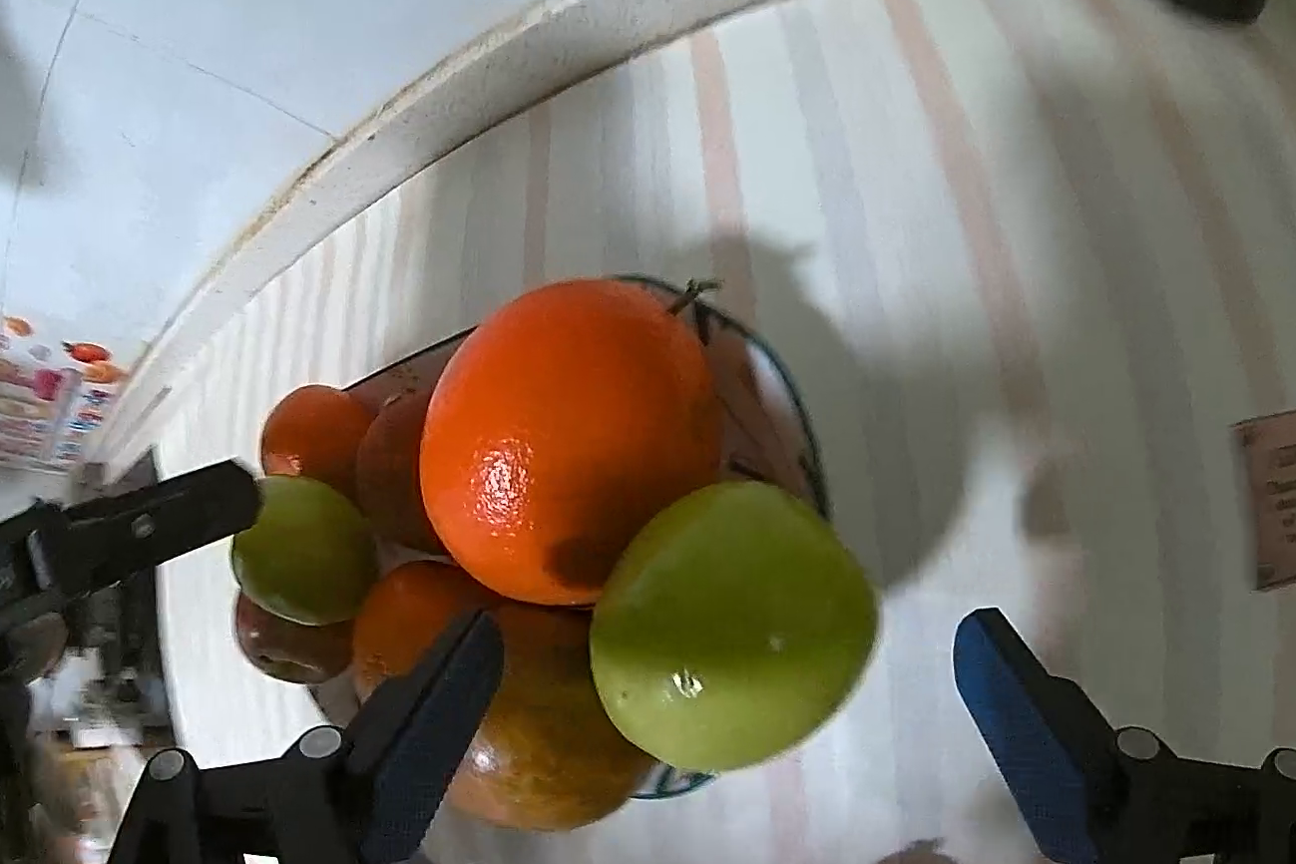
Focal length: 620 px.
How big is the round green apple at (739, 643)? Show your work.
True span ≈ 5.2 cm
Endpoints: (634, 538), (822, 726)
Apparent span = √((822 − 634)² + (726 − 538)²) = 266 px
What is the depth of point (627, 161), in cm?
23.0
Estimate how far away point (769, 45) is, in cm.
21.3
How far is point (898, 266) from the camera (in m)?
0.18
